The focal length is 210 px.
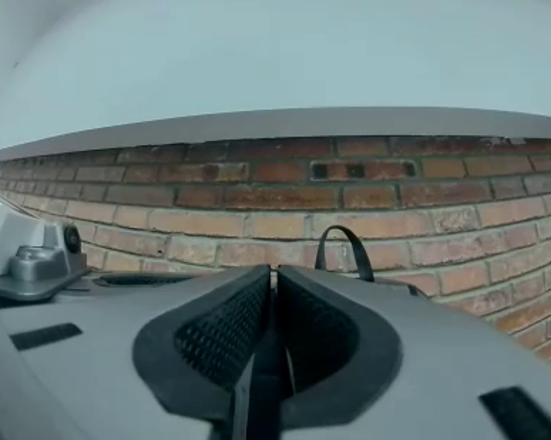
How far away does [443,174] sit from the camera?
38.6 cm

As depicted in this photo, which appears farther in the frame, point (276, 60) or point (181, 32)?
point (181, 32)

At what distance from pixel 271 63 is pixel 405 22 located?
352mm

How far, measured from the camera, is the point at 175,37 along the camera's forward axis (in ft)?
1.36

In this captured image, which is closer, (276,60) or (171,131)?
(276,60)

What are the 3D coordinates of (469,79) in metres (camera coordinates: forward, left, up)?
(0.271, -0.382, 0.246)

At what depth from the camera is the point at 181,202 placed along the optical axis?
0.46 metres

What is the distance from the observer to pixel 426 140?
402 mm

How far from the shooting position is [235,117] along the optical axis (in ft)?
1.12

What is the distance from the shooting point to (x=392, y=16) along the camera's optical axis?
0.33 meters

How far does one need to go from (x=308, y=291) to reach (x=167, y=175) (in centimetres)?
49.1

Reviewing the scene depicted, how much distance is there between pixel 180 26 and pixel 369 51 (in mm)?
536

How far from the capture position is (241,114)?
33.5 cm

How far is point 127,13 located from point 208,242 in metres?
0.97

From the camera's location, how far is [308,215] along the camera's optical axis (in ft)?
1.37

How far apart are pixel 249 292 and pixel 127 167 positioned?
0.58 m

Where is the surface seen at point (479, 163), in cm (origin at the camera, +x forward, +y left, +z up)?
(37.3, -46.7, 10.1)

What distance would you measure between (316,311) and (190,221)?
411mm

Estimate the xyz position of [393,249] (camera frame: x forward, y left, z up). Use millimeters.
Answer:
(382, -218, -63)

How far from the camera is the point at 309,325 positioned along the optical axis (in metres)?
0.10

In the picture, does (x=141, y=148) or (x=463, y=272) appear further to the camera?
(x=141, y=148)
